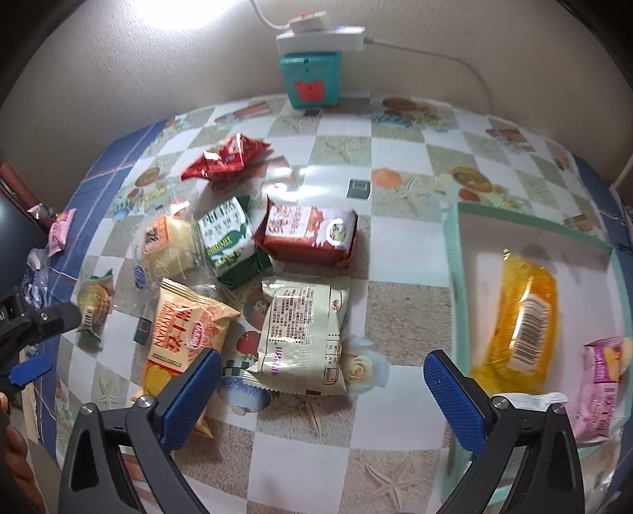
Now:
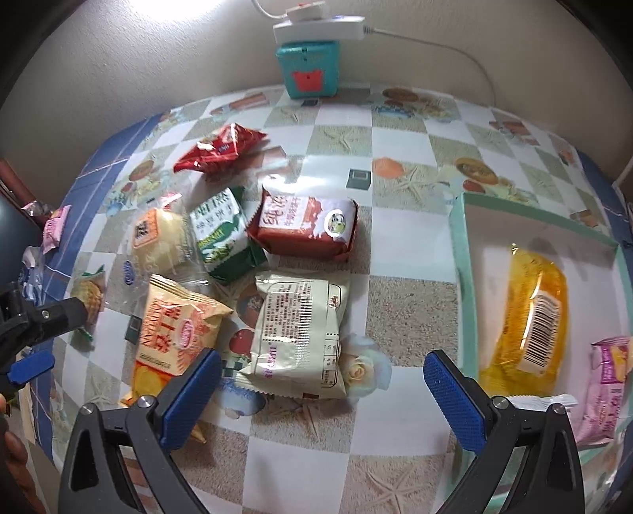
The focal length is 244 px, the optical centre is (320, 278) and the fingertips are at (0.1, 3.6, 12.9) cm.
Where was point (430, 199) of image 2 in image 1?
[426, 208]
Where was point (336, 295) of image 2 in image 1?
[337, 299]
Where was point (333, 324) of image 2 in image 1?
[334, 326]
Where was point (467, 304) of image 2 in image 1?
[460, 307]
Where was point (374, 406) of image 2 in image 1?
[373, 403]
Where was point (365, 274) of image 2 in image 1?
[364, 279]
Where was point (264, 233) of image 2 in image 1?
[270, 241]
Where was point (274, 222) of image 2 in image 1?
[279, 231]
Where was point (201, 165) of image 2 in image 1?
[208, 174]
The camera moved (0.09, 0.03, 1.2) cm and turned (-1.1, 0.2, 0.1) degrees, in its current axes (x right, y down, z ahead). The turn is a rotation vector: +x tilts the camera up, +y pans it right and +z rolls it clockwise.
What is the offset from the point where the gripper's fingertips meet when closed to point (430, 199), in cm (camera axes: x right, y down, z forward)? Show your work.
Match in image 1: (426, 208)
Lens distortion: too large to triangulate
Depth by eye ≈ 18.8 cm
Right of the camera ≈ 9.5 cm
Down from the camera ≈ -6.8 cm
Offset = (right, down, depth) − fingertips = (9.5, -6.8, 18.8) − (0.1, 3.6, 12.9) = (9.4, -10.4, 5.9) cm
If I closed now, would that point be between the fingertips? no
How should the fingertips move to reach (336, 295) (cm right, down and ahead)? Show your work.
Match in image 1: (337, 299)
Lens distortion: small
Corrected for the turn = (337, 299) rotated by (1.1, -0.2, -0.1) degrees = (336, 294)
Parallax in y = 294 − 295 = -1 px, too small to triangulate
Depth by eye ≈ 15.2 cm
Right of the camera = (x − centre x) × depth / focal length = (336 − 320) × 15.2 / 244 = 1.0 cm
Down from the camera = (y − centre y) × depth / focal length = (295 − 278) × 15.2 / 244 = 1.1 cm
Offset = (right, down, depth) − fingertips = (1.0, 1.1, 15.2) − (0.1, 3.6, 12.9) = (0.9, -2.5, 2.3) cm
If I closed now, would that point be between the fingertips? no
